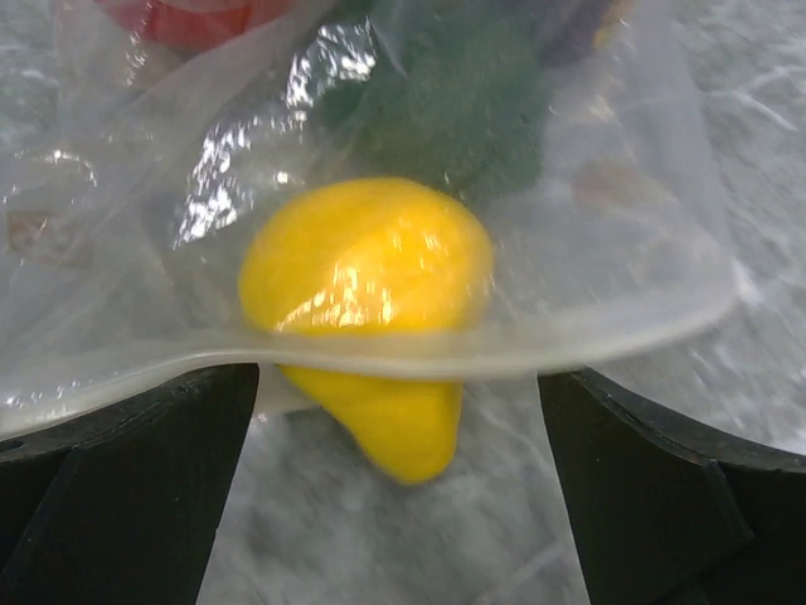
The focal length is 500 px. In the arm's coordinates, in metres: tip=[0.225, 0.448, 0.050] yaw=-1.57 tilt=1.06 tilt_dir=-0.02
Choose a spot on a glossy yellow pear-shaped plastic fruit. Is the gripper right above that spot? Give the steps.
Glossy yellow pear-shaped plastic fruit: at (364, 272)
Where the gripper would land: (395, 361)
Error right in the image: about -0.008 m
Error up in the image: about 0.020 m
Image right, in the arm's axes = (cos(yaw), sin(yaw)) = (cos(-1.57), sin(-1.57)) = (0.001, -1.000)
Image up, in the arm's axes = (-sin(yaw), cos(yaw)) = (1.000, 0.001)
Move = error right * image right + error up * image up = -0.008 * (0.001, -1.000) + 0.020 * (1.000, 0.001) = (0.020, 0.008) m
Target = tip + move = (0.225, 0.448) + (0.020, 0.008) = (0.245, 0.456) m
Distance to move = sqrt(0.020^2 + 0.008^2) = 0.022 m
Lined up (within 0.02 m)? 0.022 >= 0.02, so no
